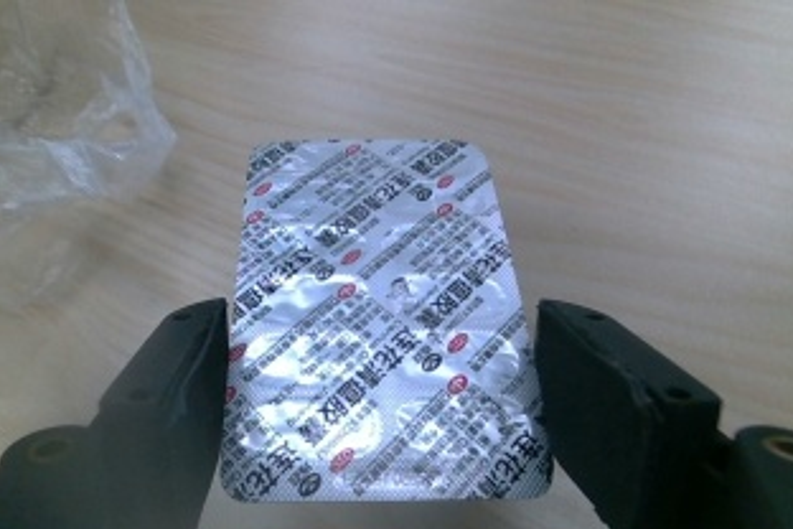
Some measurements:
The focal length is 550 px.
Width across the silver foil blister pack @ (x=382, y=408), please. [m]
Answer: Approx. 0.049 metres
